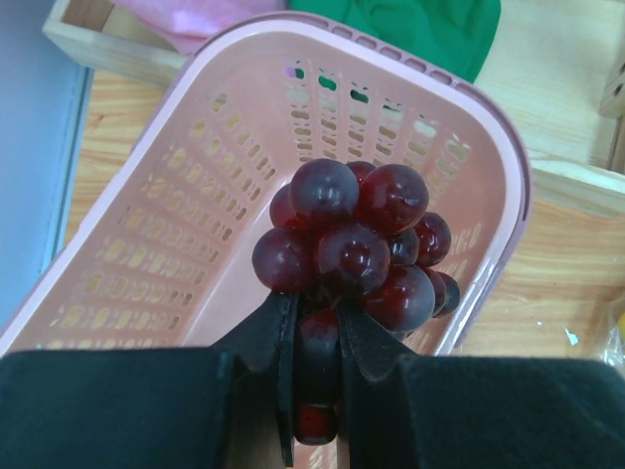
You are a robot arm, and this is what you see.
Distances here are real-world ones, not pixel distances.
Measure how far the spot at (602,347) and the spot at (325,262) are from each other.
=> roughly 13.2 inches
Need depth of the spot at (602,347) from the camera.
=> roughly 12.6 inches
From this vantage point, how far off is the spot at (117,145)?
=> roughly 16.0 inches
